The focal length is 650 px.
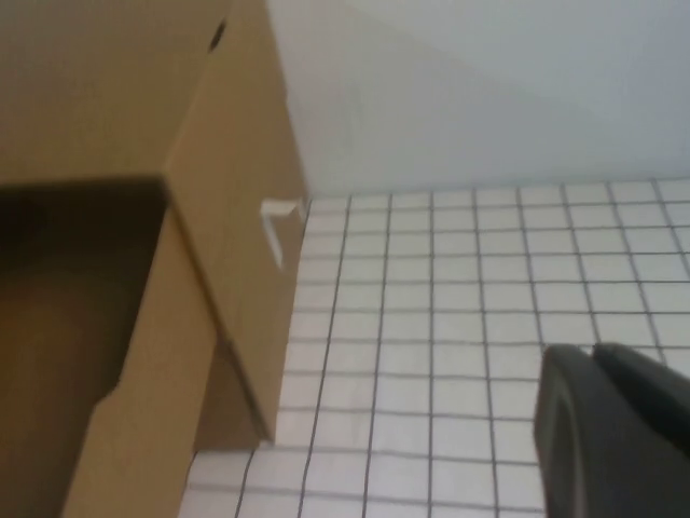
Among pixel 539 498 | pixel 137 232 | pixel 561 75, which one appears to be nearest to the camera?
pixel 137 232

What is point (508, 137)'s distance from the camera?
0.725 metres

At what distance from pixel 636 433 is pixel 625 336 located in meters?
0.558

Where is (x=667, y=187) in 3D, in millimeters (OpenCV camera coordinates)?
(363, -87, 720)

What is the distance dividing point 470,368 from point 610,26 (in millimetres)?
357

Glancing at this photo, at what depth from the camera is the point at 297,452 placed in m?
0.538

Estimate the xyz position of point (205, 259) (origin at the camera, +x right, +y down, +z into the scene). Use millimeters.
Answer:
(-82, -4, 407)

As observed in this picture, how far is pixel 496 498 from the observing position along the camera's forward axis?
48.7 cm

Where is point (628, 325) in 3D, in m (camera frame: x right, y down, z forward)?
(0.262, 0.053, 0.589)

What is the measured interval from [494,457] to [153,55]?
39.6 centimetres

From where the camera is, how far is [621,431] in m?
0.072

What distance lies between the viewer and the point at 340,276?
0.690 meters

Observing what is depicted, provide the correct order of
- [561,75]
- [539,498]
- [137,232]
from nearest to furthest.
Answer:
[137,232] < [539,498] < [561,75]

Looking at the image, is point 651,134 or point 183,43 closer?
point 183,43

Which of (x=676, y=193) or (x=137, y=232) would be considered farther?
(x=676, y=193)

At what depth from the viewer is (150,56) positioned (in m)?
0.471

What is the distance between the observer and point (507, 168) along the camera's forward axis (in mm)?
752

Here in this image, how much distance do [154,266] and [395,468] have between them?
26.8 cm

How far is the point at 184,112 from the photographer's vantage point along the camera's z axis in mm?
401

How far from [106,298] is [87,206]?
0.082m

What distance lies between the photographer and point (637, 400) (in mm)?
85

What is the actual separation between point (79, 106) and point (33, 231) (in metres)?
0.089
